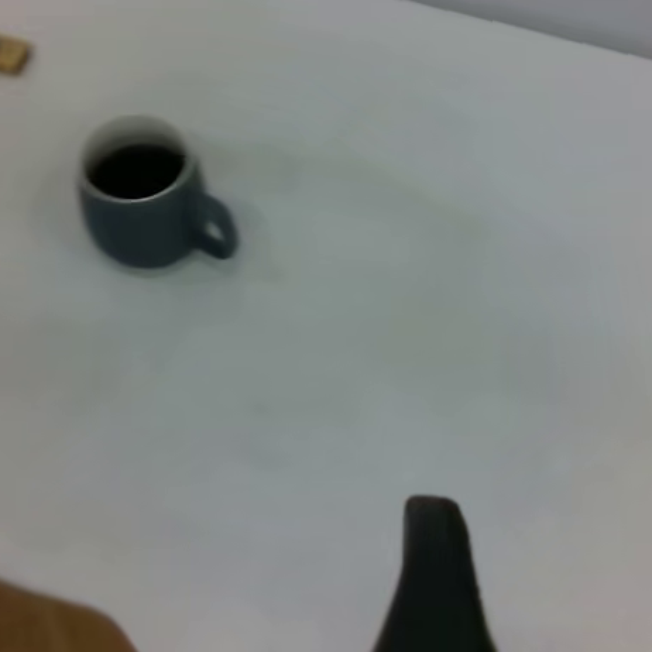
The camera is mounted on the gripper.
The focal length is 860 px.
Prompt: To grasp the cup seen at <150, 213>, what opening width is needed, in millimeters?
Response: Approximately 98 millimeters.

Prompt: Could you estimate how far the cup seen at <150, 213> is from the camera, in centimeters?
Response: 60.2 centimeters, roughly.

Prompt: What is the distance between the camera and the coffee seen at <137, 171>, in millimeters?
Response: About 652 millimeters from the camera.

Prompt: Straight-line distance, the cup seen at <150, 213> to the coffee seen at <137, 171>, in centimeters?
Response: The distance is about 6.6 centimeters.

